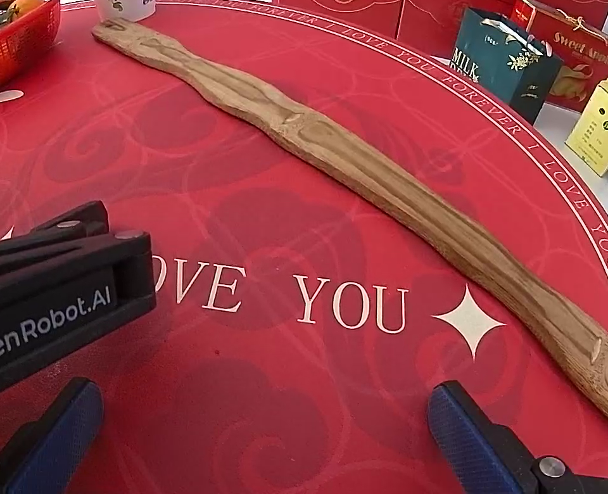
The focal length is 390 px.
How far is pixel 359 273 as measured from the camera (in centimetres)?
14.1

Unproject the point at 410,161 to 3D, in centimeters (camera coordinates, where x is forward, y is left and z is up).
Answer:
(18.2, -5.2, 4.1)

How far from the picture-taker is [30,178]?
0.158 m

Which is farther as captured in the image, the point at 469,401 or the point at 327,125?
the point at 327,125

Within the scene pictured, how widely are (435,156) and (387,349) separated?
10.8 centimetres

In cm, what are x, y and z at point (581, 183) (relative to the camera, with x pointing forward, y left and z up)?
(19.4, -17.1, 4.1)

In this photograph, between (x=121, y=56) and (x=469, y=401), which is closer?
(x=469, y=401)

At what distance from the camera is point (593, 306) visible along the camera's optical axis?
14.2 cm

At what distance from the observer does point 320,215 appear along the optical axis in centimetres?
15.6

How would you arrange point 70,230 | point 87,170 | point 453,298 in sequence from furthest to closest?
1. point 87,170
2. point 453,298
3. point 70,230

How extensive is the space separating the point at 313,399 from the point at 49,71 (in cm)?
28.7

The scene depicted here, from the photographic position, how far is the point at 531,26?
2.991ft

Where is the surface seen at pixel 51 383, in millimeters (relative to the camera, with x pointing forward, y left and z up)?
(104, 83, -45)

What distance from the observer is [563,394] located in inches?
4.63

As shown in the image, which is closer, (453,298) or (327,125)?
(453,298)

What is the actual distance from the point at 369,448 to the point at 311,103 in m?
0.170

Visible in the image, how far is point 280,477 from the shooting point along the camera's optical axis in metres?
0.097

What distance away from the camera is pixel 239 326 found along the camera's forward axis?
12.5 centimetres

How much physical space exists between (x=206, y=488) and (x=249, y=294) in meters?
0.066

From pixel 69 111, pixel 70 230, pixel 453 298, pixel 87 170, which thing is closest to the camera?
pixel 70 230

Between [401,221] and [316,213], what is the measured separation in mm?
35

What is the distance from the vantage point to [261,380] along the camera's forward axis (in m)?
0.114

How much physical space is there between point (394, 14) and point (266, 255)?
1266 millimetres
